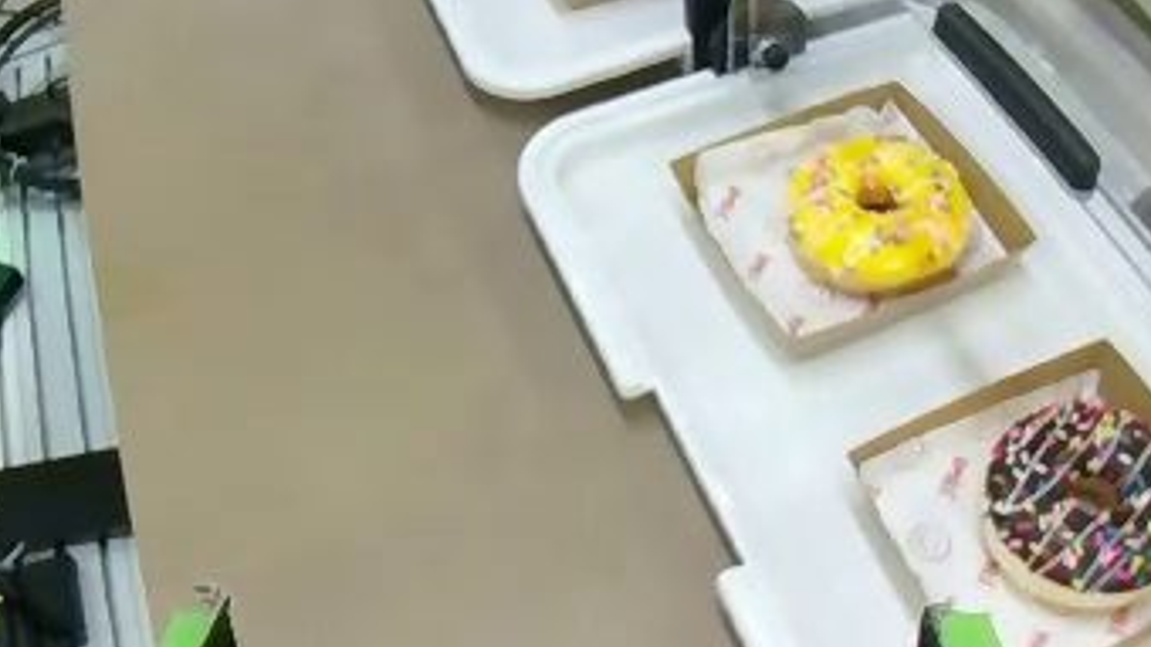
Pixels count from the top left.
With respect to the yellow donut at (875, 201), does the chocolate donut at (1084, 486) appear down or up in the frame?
down

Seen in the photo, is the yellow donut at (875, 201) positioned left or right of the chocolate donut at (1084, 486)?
left

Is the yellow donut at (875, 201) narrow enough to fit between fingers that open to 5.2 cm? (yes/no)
no

